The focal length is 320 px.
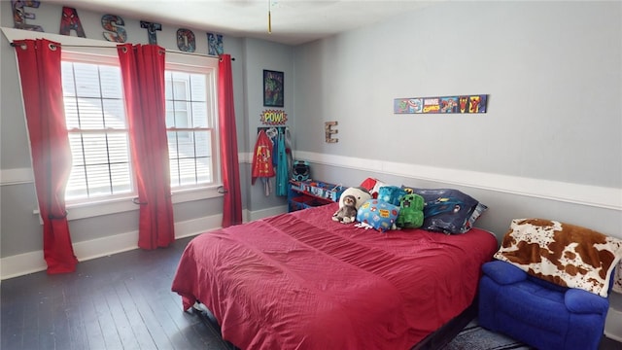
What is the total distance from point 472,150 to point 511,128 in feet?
1.08

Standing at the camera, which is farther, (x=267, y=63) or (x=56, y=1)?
(x=267, y=63)

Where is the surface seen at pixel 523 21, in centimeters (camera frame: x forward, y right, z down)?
(228, 151, -109)

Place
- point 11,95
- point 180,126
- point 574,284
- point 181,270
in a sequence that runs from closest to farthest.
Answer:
point 574,284, point 181,270, point 11,95, point 180,126

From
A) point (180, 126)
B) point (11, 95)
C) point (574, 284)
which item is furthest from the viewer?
point (180, 126)

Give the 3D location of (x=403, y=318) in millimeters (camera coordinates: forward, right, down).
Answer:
(1672, 485, 749)

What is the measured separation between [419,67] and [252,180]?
2.42m

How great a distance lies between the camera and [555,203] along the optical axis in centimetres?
224

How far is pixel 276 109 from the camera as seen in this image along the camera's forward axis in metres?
4.27

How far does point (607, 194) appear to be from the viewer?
2016 mm

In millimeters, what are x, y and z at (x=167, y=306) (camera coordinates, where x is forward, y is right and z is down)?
(2387, -1070, 983)

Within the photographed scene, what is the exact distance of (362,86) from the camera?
3.47m

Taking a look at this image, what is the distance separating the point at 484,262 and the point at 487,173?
747 mm

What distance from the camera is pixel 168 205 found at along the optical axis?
349 centimetres

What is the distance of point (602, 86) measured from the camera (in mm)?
1993

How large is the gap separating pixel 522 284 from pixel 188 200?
332 cm

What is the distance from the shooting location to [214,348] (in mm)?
1948

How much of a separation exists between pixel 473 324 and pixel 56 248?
3.55 metres

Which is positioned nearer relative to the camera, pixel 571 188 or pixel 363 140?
pixel 571 188

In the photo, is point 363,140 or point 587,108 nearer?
point 587,108

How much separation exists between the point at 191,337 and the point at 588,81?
9.89 feet

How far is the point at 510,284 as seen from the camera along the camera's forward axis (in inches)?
79.0

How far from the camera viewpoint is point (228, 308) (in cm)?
172
